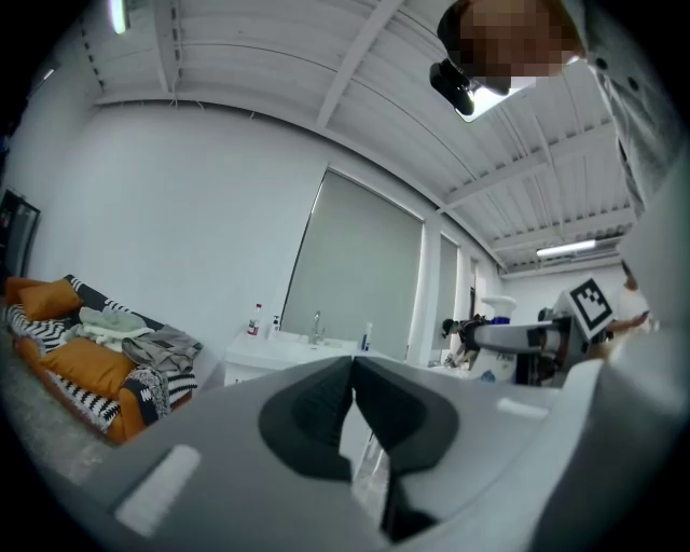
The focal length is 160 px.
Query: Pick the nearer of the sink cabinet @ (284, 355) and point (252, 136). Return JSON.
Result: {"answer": "sink cabinet @ (284, 355)"}
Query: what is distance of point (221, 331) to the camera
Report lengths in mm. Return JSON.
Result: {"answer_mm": 901}
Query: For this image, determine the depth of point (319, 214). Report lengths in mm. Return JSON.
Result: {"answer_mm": 1498}
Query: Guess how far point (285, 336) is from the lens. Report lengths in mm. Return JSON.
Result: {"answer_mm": 1058}
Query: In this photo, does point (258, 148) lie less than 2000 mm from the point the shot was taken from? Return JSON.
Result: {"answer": true}
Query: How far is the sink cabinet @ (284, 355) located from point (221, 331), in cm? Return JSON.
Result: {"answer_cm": 56.0}
